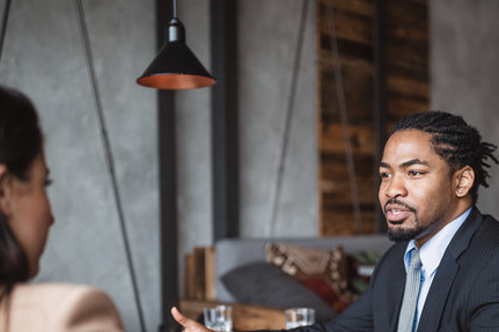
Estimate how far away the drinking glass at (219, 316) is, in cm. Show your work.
Endpoints: (203, 318), (232, 318)
Actual size ≈ 9.4 cm
Size in pixels = 232 - 203 = 29 px
Focal length ≈ 640 px
Depth = focal length × actual size / size in pixels = 640 × 9.4 / 29 = 207.4 cm
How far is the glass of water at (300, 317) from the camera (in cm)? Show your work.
Endpoints: (285, 318), (315, 318)
Actual size ≈ 9.8 cm
Size in pixels = 315 - 285 = 30 px
Depth = focal length × actual size / size in pixels = 640 × 9.8 / 30 = 209.1 cm
